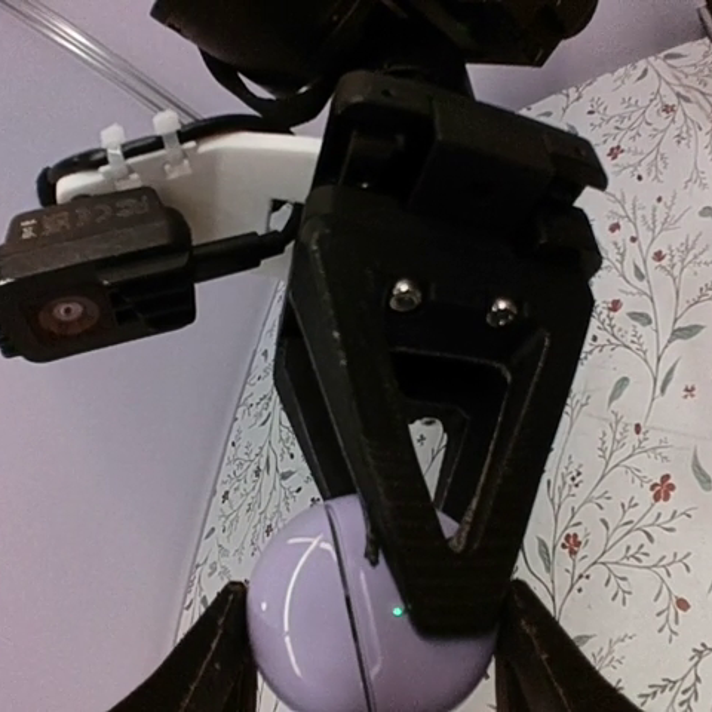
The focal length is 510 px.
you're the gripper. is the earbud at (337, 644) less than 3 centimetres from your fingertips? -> yes
